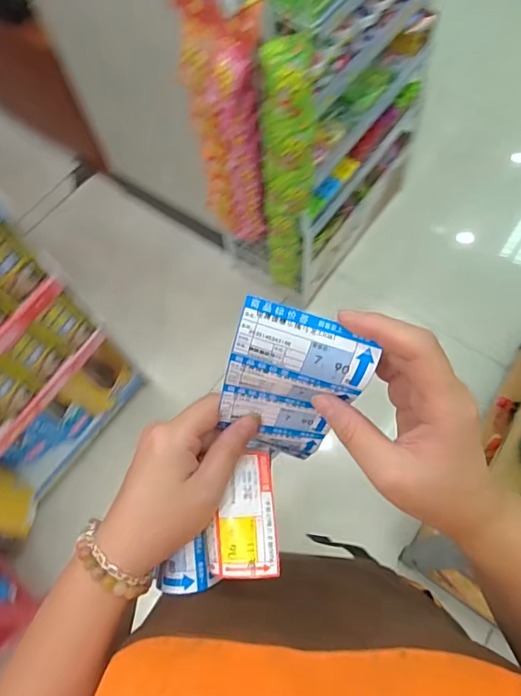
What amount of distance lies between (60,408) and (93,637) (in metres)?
1.092

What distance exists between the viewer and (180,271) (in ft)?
5.650

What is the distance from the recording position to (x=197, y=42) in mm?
917

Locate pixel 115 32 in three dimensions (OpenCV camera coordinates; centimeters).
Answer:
(-41.8, -90.6, 136.8)

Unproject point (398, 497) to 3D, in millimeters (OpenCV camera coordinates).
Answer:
(77, 84, 267)

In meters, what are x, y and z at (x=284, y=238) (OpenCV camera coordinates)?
(0.065, -0.299, 1.302)

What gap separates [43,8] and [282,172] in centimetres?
83.7

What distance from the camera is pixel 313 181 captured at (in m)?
1.059

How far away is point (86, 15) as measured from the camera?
1309mm

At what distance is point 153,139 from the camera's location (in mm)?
1621

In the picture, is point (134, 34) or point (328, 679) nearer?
point (328, 679)

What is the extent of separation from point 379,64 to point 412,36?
105 mm

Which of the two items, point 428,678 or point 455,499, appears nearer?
point 428,678

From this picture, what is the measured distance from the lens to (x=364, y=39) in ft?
3.191

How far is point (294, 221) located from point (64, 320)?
605 millimetres

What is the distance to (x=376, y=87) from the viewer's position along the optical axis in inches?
46.49

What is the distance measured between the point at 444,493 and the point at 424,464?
25mm

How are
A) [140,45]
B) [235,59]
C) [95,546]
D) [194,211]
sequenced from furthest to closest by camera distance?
[194,211], [140,45], [235,59], [95,546]

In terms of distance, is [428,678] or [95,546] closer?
[428,678]

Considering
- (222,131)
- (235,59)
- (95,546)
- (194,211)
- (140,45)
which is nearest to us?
(95,546)

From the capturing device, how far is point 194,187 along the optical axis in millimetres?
1722

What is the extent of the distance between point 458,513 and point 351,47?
3.257 feet

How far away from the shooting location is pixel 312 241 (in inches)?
51.99
